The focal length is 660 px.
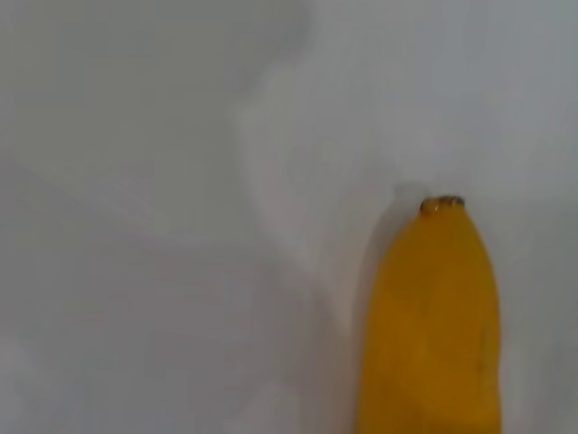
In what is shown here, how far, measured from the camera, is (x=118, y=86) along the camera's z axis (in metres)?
0.187

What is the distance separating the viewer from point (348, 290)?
21.3 centimetres

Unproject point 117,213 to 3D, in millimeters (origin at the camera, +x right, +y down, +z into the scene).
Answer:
(-48, -1, 187)

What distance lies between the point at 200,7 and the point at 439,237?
0.324 ft

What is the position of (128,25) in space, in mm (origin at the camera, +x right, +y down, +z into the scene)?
(-45, -54, 189)

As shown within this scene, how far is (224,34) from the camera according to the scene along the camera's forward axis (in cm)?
19.9

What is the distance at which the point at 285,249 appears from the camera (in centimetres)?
20.5

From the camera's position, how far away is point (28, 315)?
0.179 metres

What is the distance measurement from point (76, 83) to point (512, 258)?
0.155m

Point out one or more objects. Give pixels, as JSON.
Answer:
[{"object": "banana", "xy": [431, 344]}]

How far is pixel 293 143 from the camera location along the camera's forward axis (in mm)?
206

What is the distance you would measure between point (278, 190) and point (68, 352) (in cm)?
7.6

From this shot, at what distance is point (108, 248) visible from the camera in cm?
18.6

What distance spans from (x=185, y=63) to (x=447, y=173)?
9.5 centimetres

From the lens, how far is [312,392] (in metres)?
0.208
